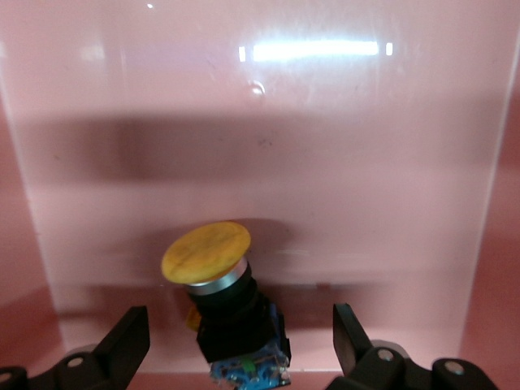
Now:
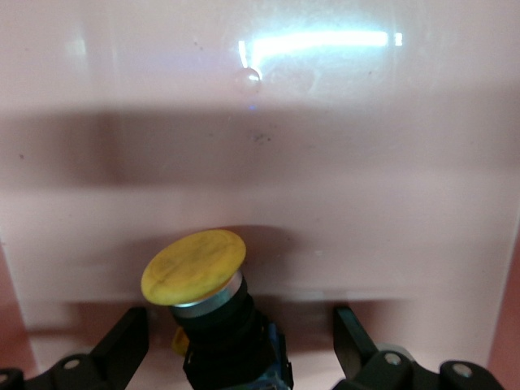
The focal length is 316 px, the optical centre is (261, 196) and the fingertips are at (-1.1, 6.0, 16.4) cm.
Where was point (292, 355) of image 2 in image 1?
[290, 331]
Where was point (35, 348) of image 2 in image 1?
[63, 328]
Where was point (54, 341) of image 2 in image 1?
[79, 322]
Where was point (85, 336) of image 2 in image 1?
[107, 318]
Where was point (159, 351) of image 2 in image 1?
[173, 329]
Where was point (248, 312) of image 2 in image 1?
[252, 292]
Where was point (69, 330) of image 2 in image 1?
[93, 312]
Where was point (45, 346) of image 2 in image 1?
[71, 327]
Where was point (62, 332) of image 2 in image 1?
[87, 314]
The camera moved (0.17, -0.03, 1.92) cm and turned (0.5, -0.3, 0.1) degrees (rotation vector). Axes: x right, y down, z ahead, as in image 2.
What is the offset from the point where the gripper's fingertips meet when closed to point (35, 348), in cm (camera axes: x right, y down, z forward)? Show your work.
Match in image 1: (63, 328)
Lens distortion: small
Corrected for the turn = (63, 328) rotated by (-0.5, 0.3, -0.1) degrees = (65, 331)
Parallax in x = 65 - 35 = 30 px
Pixels from centre = 65 - 261 = -196 px
Depth = (focal length × move right - pixels from centre × move ahead) / parallax = (316 × 0.17 - (-196) × 1.92) / 30 = (53.72 - (-376.32)) / 30 = 430.04 / 30 = 14.3 cm
Right of the camera ≈ -10.4 cm
Down from the camera ≈ 7.0 cm
From the fingertips = (right, down, depth) - fingertips = (-10.4, 7.0, 14.3) - (-1.1, 6.0, 16.4) = (-9.3, 1.0, -2.1) cm
Between the fingers? no
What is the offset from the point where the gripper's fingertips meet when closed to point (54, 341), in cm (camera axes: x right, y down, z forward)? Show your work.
Match in image 1: (79, 322)
Lens distortion: small
Corrected for the turn = (79, 322) rotated by (-0.5, 0.3, -0.1) degrees = (81, 325)
Parallax in x = 81 - 54 = 27 px
Pixels from centre = 81 - 261 = -180 px
Depth = (focal length × move right - pixels from centre × move ahead) / parallax = (316 × 0.17 - (-180) × 1.92) / 27 = (53.72 - (-345.6)) / 27 = 399.32 / 27 = 14.8 cm
Right of the camera ≈ -9.9 cm
Down from the camera ≈ 6.9 cm
From the fingertips = (right, down, depth) - fingertips = (-9.9, 6.9, 14.8) - (-1.1, 6.0, 16.4) = (-8.8, 0.9, -1.6) cm
Between the fingers? no
